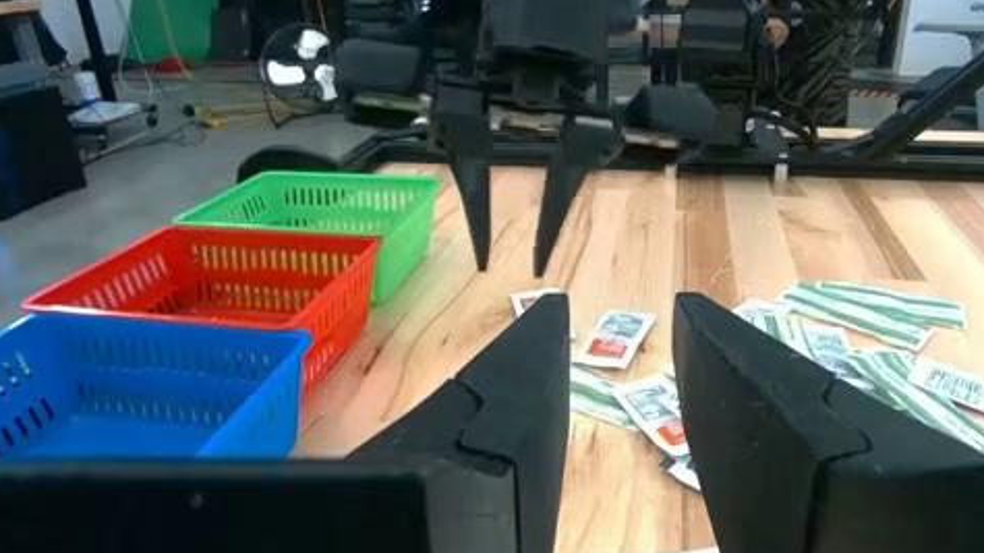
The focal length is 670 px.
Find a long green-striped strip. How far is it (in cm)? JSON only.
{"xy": [815, 305], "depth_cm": 43.3}
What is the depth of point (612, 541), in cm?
26.8
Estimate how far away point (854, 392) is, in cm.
7.1
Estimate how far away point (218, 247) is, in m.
0.432
